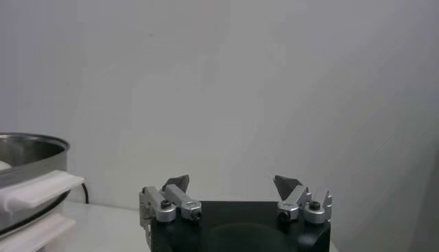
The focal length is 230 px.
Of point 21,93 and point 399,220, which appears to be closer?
point 399,220

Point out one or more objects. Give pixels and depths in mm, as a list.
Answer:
- white side handle [38, 191]: 253 mm

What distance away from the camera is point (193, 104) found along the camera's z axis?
0.564m

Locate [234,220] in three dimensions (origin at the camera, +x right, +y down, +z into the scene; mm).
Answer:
(8, 60, 145)

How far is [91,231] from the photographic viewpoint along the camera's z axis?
0.502 m

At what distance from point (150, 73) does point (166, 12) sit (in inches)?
6.12

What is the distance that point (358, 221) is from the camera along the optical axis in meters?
0.563

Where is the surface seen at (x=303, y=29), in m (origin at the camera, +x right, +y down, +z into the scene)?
(0.187, -0.224, 0.514)

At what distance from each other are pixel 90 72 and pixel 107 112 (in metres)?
0.112

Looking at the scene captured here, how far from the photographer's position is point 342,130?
21.01 inches

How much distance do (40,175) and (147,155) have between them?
314 mm

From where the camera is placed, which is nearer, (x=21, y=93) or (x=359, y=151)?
(x=359, y=151)

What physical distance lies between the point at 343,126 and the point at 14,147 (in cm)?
68.9

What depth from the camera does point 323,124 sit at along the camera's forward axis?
0.536 m

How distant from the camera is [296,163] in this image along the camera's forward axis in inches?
21.89

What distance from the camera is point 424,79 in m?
0.499

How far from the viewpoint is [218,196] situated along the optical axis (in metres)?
0.586

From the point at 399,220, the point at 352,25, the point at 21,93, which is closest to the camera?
the point at 352,25
